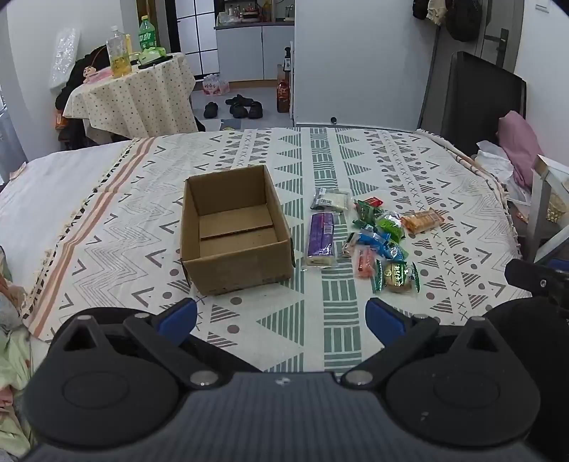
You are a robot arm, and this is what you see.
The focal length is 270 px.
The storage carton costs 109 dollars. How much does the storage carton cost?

109 dollars

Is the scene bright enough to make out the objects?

Yes, the scene is brightly and evenly lit, so the objects are easy to make out.

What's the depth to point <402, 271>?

392mm

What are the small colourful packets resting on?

They are resting on a white cloth with a grey-green and black pattern.

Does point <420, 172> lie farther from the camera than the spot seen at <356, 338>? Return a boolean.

true

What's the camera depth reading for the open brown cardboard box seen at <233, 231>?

468mm

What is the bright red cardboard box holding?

The cardboard box is brown, not red, and it looks empty.

